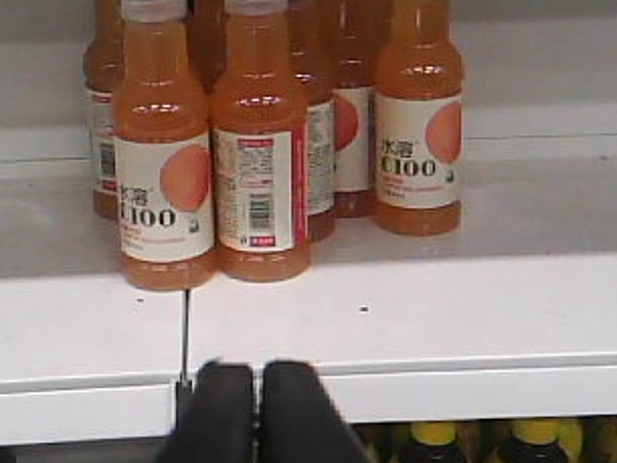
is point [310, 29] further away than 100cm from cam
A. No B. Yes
A. No
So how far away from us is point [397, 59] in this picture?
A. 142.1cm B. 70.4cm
B. 70.4cm
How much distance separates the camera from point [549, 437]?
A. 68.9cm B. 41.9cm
A. 68.9cm
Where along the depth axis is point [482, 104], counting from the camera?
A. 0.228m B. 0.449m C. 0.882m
C. 0.882m
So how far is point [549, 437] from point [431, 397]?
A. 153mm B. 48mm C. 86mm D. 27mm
A. 153mm
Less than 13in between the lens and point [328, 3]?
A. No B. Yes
A. No
